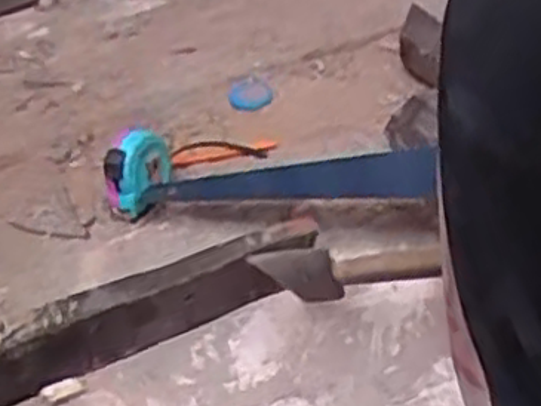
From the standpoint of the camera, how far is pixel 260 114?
107.7 centimetres

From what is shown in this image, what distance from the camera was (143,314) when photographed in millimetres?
751

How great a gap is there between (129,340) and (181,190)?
0.202 metres

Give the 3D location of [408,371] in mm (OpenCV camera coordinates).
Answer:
(112, 136, 739)

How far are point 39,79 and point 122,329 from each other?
51.8cm

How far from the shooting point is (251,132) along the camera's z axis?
41.10 inches

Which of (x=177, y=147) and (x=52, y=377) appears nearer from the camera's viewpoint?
(x=52, y=377)

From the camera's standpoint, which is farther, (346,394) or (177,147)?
(177,147)

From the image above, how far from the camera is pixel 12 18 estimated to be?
52.80 inches

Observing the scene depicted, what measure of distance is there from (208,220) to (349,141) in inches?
8.70

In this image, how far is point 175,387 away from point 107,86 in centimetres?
51.0

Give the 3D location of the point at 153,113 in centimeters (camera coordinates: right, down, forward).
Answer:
(-13.9, -10.6, 109.4)

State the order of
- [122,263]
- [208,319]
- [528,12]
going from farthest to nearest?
[122,263] → [208,319] → [528,12]

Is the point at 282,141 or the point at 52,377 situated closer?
the point at 52,377

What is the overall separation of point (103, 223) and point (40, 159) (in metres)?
0.151

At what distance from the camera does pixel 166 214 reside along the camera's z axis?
2.979 ft

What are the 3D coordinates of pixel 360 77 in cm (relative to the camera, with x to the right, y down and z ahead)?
(11.1, -15.4, 113.4)

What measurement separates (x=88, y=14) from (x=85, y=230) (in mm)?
531

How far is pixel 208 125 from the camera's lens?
3.460 feet

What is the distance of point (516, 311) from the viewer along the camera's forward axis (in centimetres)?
35.2

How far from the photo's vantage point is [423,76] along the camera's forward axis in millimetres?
1103

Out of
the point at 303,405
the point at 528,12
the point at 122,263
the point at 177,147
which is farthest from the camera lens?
the point at 177,147

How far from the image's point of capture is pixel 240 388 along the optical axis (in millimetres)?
733
